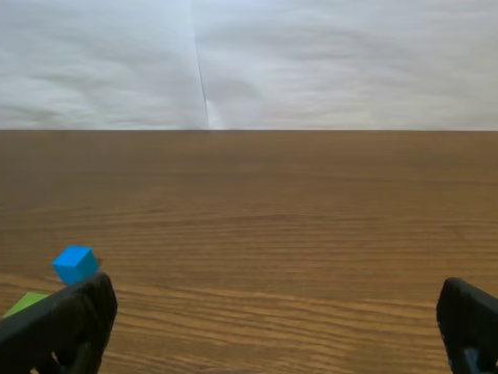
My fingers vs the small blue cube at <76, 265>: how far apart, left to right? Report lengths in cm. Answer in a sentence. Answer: To line the gripper up with the small blue cube at <76, 265>, it needs to move 19.8 centimeters left.
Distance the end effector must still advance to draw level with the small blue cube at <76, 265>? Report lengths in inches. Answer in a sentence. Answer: For the fingertips to be even with the small blue cube at <76, 265>, the arm must advance 7.1 inches.
